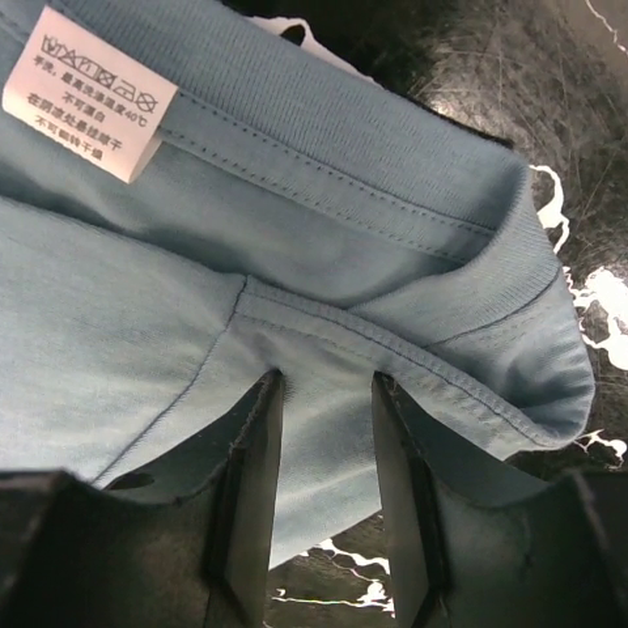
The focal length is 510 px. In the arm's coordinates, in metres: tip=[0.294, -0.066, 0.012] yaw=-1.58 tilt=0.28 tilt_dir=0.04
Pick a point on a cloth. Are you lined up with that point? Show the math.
Cloth: at (314, 229)
Going straight down, the gripper lands at: (326, 386)
Gap right in the image ≈ -0.002 m
Gap up in the image ≈ 0.050 m
Image right, in the arm's axes = (cos(yaw), sin(yaw)) = (cos(-1.58), sin(-1.58)) = (-0.009, -1.000)
Image up, in the arm's axes = (-sin(yaw), cos(yaw)) = (1.000, -0.009)
Move = gap right × image right + gap up × image up = -0.002 × (-0.009, -1.000) + 0.050 × (1.000, -0.009) = (0.050, 0.002) m
Goal = tip + move = (0.294, -0.066) + (0.050, 0.002) = (0.344, -0.064) m
Length of the move = √(0.050² + 0.002²) = 0.050 m
Lined up (within 0.02 m)? 0.050 ≥ 0.02, so no
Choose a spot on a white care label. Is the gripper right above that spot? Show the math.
White care label: at (75, 88)
Going straight down, the gripper lands at: (326, 386)
Gap right in the image ≈ -0.046 m
Gap up in the image ≈ 0.083 m
Image right, in the arm's axes = (cos(yaw), sin(yaw)) = (cos(-1.58), sin(-1.58)) = (-0.009, -1.000)
Image up, in the arm's axes = (-sin(yaw), cos(yaw)) = (1.000, -0.009)
Move = gap right × image right + gap up × image up = -0.046 × (-0.009, -1.000) + 0.083 × (1.000, -0.009) = (0.083, 0.045) m
Goal = tip + move = (0.294, -0.066) + (0.083, 0.045) = (0.377, -0.021) m
Length of the move = √(0.083² + 0.045²) = 0.094 m
Lined up (within 0.02 m)? 0.094 ≥ 0.02, so no
